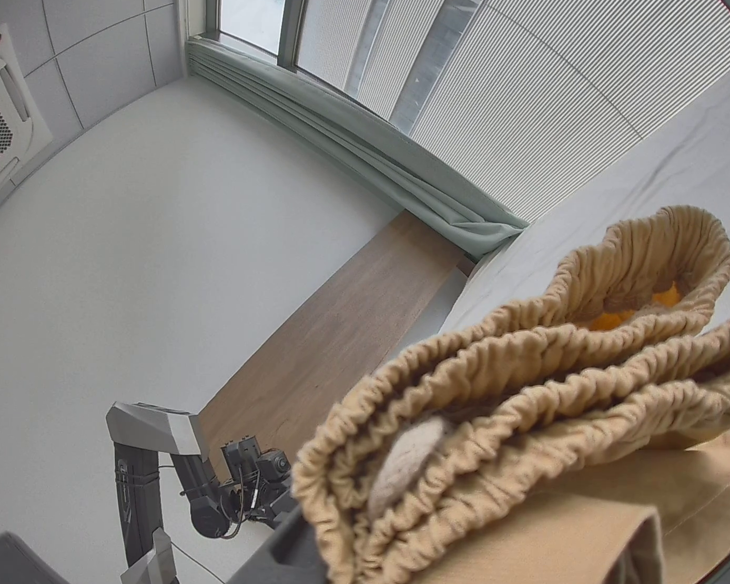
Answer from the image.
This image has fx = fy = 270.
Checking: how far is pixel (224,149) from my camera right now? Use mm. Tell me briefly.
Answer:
Somewhere near 1364 millimeters.
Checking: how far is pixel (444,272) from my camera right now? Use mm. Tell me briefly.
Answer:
Somewhere near 1293 millimeters.
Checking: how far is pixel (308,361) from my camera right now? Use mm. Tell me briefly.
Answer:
Somewhere near 972 millimeters.
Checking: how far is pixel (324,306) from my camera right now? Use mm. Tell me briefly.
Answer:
Somewhere near 1083 millimeters.
